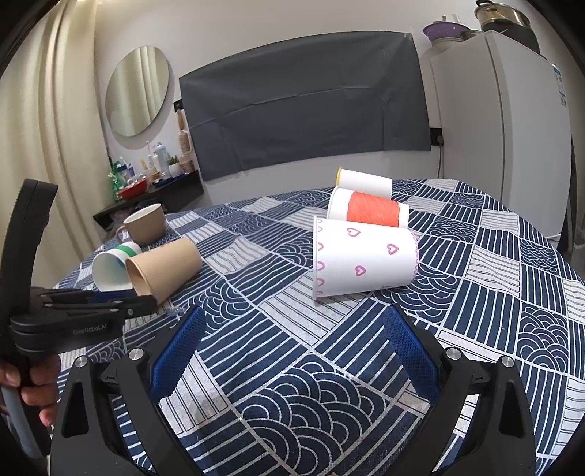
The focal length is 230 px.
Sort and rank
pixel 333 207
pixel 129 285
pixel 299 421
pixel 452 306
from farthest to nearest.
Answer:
pixel 129 285, pixel 333 207, pixel 452 306, pixel 299 421

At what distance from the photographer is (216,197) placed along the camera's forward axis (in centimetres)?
113.6

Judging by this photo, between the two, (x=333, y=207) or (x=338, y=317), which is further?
(x=333, y=207)

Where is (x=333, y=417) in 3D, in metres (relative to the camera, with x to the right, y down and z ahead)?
(0.026, 0.107, 0.107)

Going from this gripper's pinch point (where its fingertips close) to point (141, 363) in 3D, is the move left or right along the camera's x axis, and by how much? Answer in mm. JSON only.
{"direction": "left", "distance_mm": 56}

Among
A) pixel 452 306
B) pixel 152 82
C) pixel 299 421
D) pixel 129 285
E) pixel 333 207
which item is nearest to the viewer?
pixel 299 421

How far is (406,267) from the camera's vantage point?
0.169 meters

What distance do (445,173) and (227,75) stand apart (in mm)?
1152

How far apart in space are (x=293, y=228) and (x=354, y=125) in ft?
2.529

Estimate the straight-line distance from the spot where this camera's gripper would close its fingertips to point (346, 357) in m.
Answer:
0.063

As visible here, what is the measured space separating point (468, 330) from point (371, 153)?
95.6 cm

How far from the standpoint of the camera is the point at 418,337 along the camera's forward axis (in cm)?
7.9

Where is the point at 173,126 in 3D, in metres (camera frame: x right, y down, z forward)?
(-0.636, -0.635, 0.972)

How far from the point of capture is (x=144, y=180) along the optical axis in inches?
36.77

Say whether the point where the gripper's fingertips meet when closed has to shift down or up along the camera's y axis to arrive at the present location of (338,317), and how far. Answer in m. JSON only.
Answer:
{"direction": "down", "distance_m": 0.026}

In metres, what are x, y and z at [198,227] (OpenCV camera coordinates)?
(-0.198, -0.036, 0.454)

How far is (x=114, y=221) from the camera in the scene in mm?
968

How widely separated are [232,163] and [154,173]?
0.482 m

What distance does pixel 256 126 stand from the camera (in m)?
0.931

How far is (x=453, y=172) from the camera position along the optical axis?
2.595 ft

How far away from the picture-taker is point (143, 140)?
1.006m

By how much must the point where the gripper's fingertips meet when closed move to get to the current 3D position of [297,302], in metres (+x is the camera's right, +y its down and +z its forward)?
(0.005, 0.019, 0.079)

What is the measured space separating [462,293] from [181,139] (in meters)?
1.264

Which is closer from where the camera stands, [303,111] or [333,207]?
[333,207]

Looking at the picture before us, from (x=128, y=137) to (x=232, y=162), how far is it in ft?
2.503

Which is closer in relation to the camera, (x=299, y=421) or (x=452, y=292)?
(x=299, y=421)

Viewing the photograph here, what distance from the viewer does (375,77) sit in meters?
0.744
